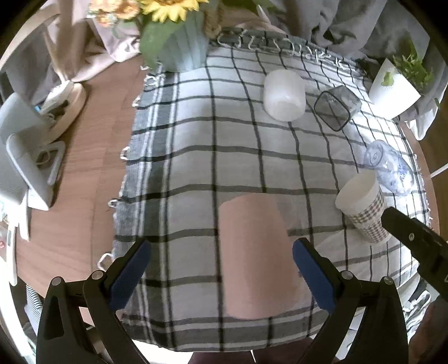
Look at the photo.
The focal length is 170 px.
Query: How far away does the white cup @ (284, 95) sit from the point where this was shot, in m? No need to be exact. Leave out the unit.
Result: 0.20
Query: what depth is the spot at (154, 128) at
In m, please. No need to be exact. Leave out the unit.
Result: 0.23
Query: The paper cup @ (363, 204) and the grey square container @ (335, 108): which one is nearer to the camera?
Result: paper cup
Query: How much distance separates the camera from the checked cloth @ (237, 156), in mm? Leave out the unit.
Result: 222
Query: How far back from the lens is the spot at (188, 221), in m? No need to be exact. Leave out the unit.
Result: 0.20
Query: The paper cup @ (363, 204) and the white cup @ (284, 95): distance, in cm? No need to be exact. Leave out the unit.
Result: 17
